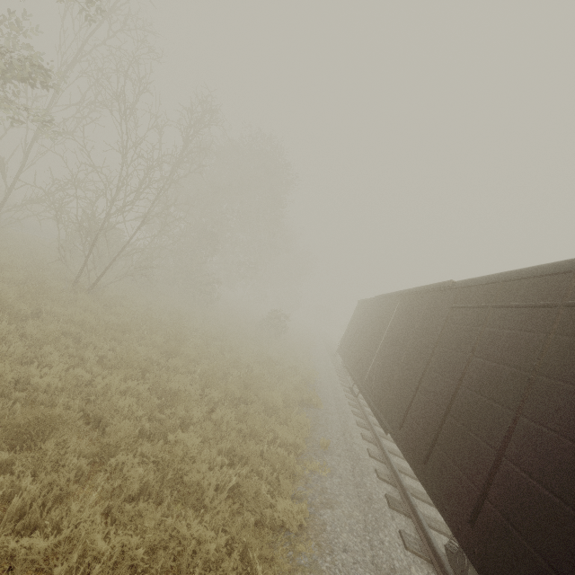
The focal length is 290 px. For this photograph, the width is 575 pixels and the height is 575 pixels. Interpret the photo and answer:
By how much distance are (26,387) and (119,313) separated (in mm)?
5949

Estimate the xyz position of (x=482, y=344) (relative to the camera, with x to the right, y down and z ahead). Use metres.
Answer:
(3.09, 0.91, 4.57)

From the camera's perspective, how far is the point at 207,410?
711 cm

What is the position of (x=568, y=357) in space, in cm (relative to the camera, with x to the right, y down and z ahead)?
(300, 74, 307)

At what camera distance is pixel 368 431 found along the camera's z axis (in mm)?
9602

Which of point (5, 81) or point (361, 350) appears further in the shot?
point (361, 350)

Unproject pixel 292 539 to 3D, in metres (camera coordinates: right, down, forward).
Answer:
(0.08, 3.83, 4.38)

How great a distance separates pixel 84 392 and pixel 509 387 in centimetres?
694

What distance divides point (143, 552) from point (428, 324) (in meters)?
6.51

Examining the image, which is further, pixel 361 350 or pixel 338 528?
pixel 361 350

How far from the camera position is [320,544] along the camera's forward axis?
14.0ft

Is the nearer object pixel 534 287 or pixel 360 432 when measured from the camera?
pixel 534 287

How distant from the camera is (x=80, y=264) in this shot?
57.1 ft

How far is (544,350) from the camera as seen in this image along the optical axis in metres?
3.36

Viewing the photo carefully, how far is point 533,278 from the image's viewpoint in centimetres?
410

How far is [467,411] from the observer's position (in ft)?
13.8

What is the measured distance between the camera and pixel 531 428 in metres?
3.12

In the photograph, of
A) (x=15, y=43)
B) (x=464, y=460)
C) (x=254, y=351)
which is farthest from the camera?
(x=254, y=351)

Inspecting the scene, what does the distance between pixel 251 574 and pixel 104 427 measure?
3.27 m

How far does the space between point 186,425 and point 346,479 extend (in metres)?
3.72

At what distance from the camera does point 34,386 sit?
17.7ft

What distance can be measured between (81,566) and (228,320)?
1772cm

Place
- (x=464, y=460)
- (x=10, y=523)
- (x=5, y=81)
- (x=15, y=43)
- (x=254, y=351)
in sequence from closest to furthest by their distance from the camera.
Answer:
(x=10, y=523) → (x=464, y=460) → (x=5, y=81) → (x=15, y=43) → (x=254, y=351)
